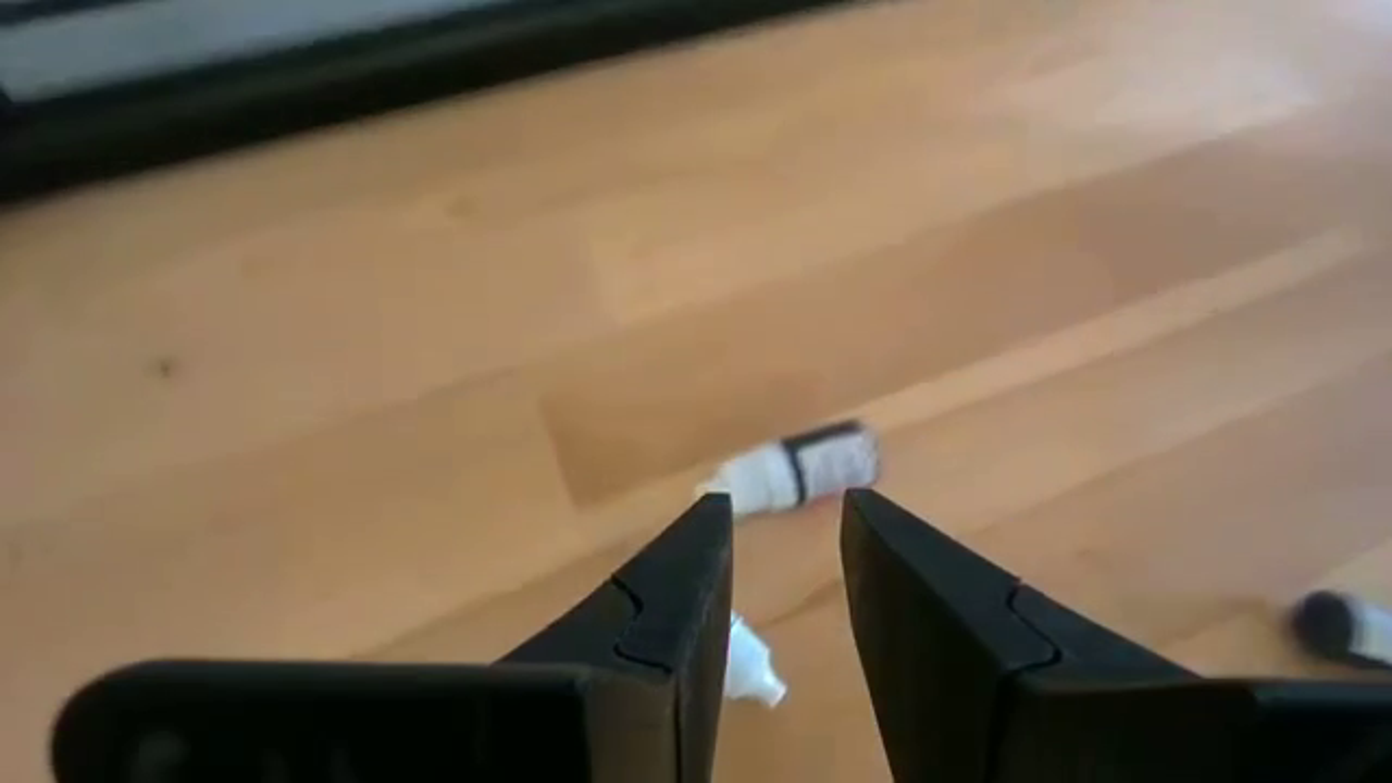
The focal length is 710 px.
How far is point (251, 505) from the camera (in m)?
0.188
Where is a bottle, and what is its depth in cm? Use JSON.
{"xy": [799, 468], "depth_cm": 19.5}
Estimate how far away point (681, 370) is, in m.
0.215
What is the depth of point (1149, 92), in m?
0.277
